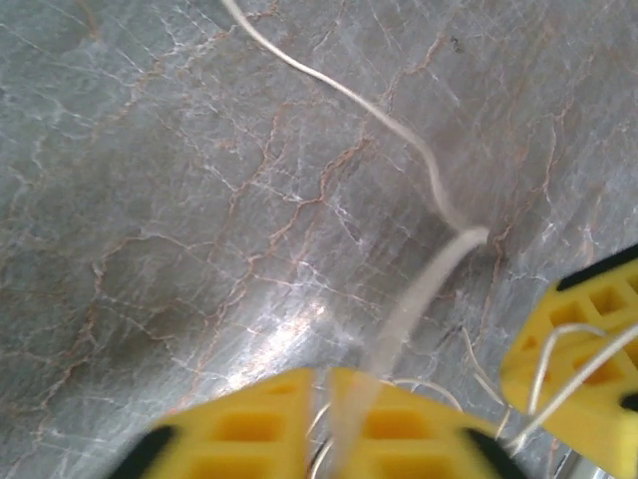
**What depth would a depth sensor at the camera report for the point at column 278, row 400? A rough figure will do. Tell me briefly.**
Somewhere near 73 mm.

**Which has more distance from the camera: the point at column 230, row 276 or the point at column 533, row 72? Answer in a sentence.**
That's the point at column 533, row 72.

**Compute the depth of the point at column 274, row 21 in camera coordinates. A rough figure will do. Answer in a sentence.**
I'd estimate 127 mm.

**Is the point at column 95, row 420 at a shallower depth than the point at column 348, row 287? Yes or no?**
yes

